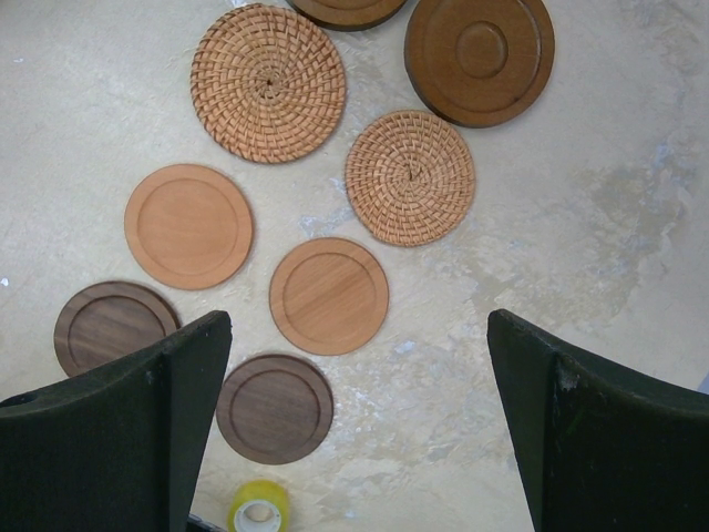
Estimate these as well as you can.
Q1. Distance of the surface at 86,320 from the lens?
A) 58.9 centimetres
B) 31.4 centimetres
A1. B)

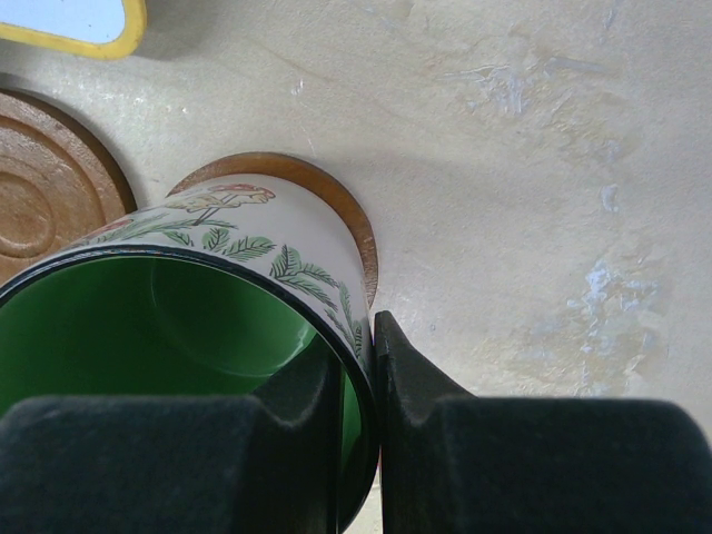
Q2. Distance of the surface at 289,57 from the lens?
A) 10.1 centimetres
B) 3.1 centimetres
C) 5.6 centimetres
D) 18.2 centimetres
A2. D)

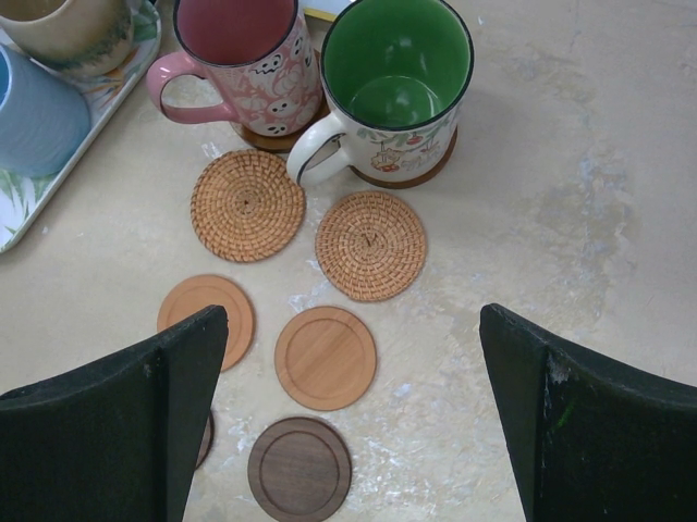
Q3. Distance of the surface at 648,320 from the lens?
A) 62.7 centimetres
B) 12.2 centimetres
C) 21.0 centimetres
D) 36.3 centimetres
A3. D)

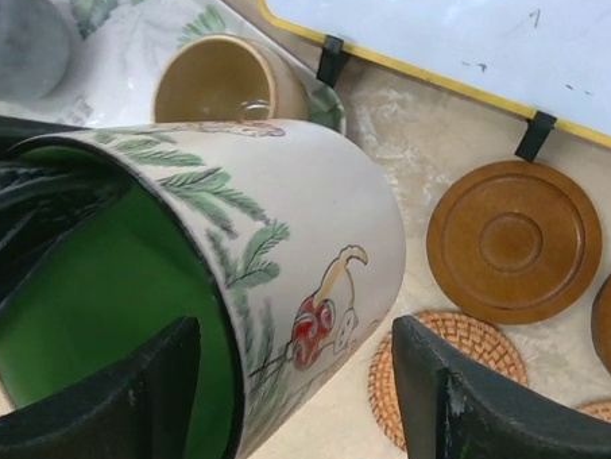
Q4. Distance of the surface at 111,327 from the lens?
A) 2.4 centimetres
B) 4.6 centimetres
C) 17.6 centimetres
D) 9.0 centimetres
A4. C)

